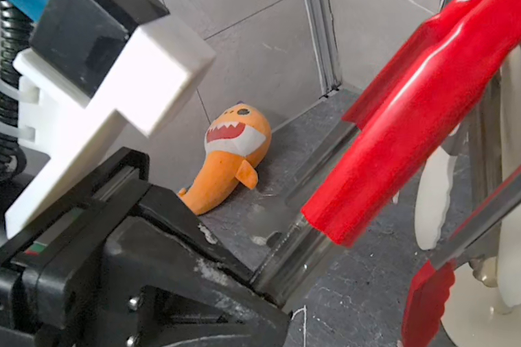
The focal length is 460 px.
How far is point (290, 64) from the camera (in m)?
0.92
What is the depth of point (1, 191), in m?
0.18
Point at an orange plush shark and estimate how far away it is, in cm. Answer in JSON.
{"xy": [241, 129], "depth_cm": 74.4}
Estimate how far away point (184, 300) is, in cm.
19.3
